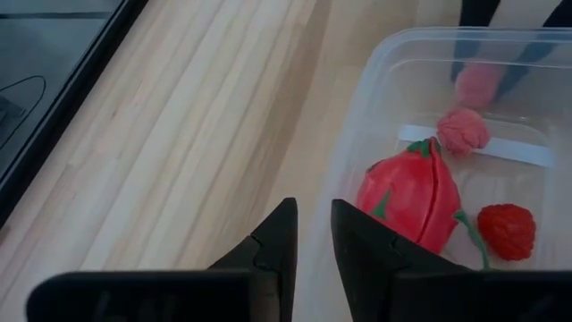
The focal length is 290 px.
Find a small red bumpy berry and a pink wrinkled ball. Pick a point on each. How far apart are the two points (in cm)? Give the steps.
Small red bumpy berry: at (506, 230), depth ≈ 13.9 cm
Pink wrinkled ball: at (461, 131), depth ≈ 16.7 cm
Offset across the image ≈ 5.1 cm
Depth offset = 16.7 − 13.9 = 2.8 cm
Distance = √(offset across the image² + depth offset²) = √(5.1² + 2.8²) = 5.8 cm
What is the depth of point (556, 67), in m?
0.152
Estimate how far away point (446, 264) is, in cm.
6.0
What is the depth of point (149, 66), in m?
0.329
